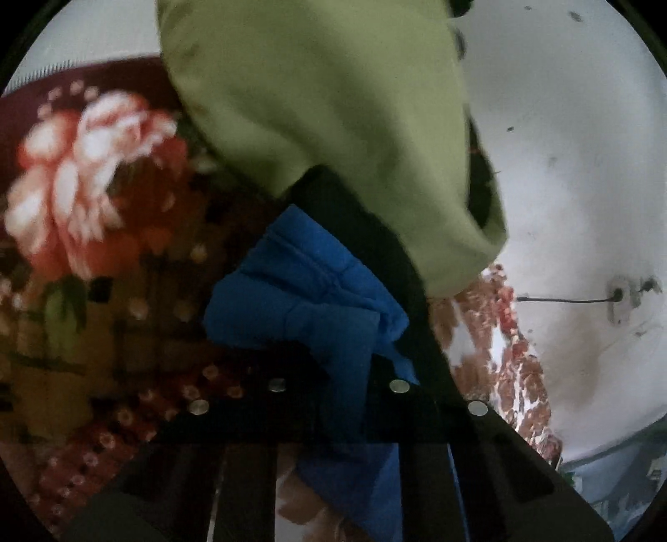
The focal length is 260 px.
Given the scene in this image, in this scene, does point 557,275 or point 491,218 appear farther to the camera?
point 557,275

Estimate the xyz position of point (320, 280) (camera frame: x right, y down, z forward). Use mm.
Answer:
(-8, 3, 112)

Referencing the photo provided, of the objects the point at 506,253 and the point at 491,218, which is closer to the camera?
the point at 491,218

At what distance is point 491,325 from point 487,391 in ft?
0.51

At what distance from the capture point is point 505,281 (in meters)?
0.62

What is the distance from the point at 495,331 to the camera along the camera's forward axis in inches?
20.13

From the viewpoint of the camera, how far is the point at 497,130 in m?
0.48

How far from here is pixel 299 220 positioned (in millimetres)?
106

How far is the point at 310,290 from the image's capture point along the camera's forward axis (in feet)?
0.36

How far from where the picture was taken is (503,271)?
62.5 centimetres

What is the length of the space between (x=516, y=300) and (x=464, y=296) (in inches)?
14.18

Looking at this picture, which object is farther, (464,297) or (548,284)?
(548,284)

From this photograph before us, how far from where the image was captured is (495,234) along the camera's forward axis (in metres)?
0.27

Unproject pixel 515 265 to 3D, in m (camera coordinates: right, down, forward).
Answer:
(0.511, -0.024, 0.606)

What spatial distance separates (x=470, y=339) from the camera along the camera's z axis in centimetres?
41.5

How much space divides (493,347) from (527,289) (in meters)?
0.27
